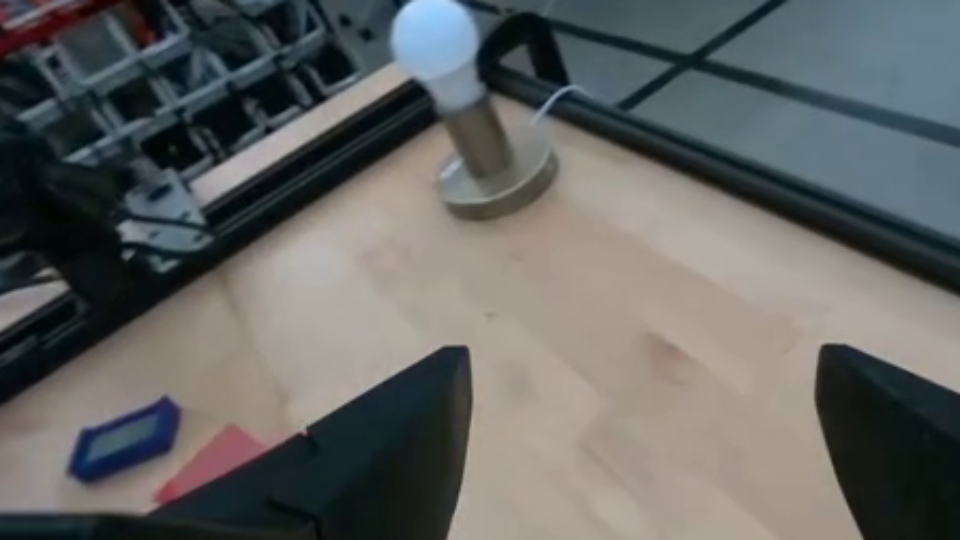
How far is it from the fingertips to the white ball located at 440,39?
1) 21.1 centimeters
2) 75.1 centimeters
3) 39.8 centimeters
3
